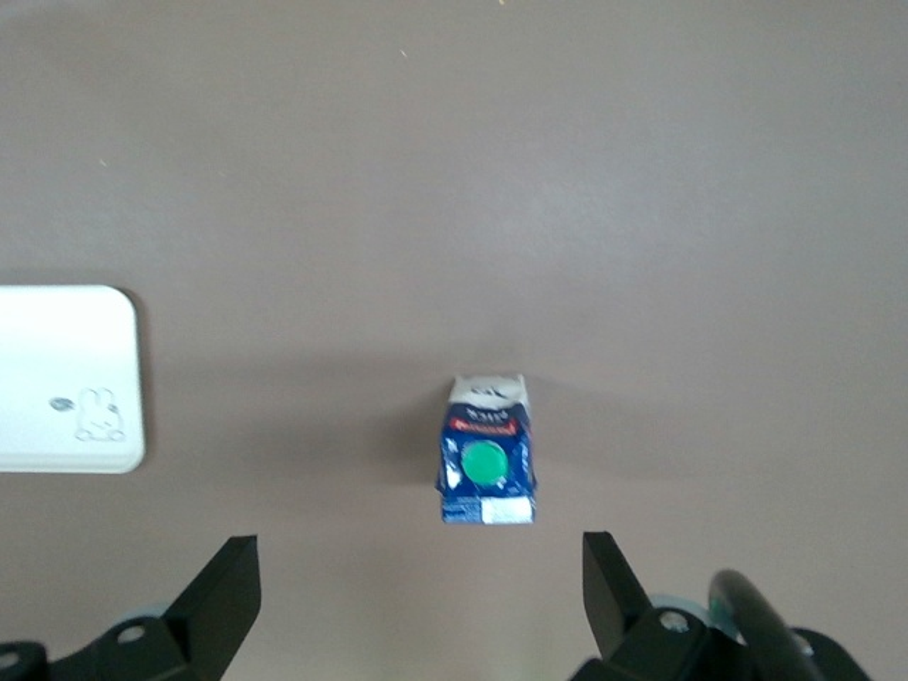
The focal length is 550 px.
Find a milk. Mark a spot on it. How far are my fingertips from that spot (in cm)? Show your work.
Where the fingertips would meet: pixel (421, 542), depth: about 16.4 cm
Milk: pixel (487, 468), depth: about 42.7 cm
Ahead = object depth - fingertip depth = 42.7 - 16.4 = 26.3 cm
Right of the fingertips: about 3.4 cm
Down from the fingertips: about 3.8 cm
Distance = sqrt(ahead^2 + right^2 + down^2) = sqrt(26.3^2 + 3.4^2 + 3.8^2) = 26.8 cm
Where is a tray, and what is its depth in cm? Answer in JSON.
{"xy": [70, 376], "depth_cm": 64.1}
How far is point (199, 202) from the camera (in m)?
0.613
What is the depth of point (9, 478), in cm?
66.7
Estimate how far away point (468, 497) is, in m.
0.437
